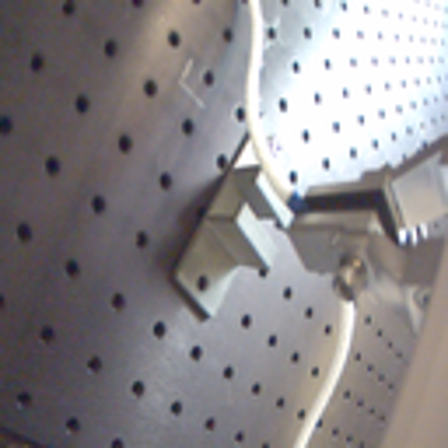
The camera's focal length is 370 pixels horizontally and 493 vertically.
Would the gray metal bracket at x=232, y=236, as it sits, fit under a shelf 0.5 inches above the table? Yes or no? no
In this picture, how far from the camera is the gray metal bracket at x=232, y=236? 7.0 inches
